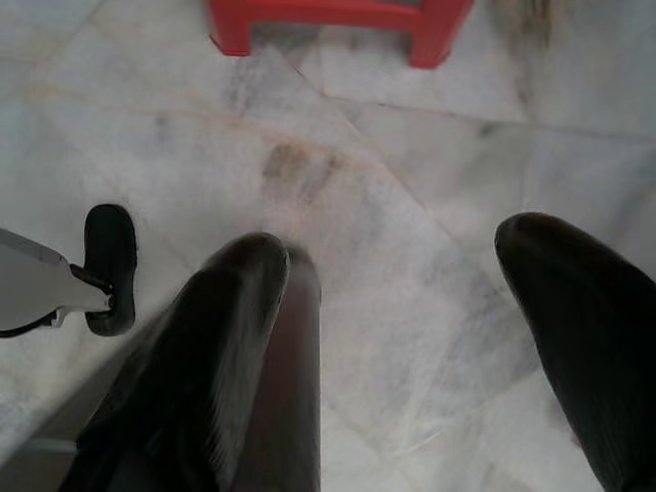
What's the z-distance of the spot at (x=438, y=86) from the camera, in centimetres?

62.0

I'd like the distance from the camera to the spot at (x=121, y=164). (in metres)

0.618

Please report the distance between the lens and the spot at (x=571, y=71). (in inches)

24.7

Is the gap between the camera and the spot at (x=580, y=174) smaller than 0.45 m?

No.

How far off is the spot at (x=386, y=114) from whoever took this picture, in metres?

0.622

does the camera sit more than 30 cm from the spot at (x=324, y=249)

Yes.

